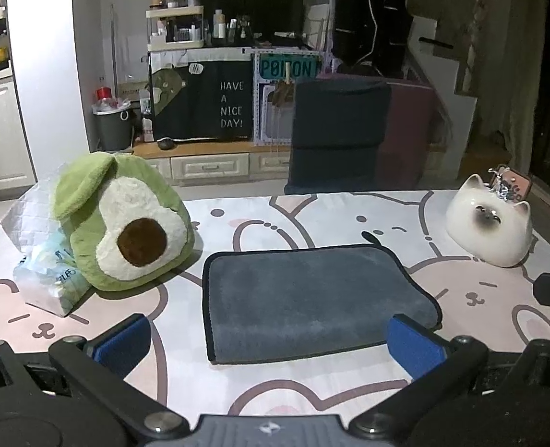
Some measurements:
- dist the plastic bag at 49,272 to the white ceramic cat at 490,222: 26.1 inches
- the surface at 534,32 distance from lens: 78.9 inches
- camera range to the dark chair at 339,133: 50.7 inches
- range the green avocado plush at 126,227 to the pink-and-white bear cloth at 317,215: 13.4 inches
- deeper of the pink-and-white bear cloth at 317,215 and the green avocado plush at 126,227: The pink-and-white bear cloth
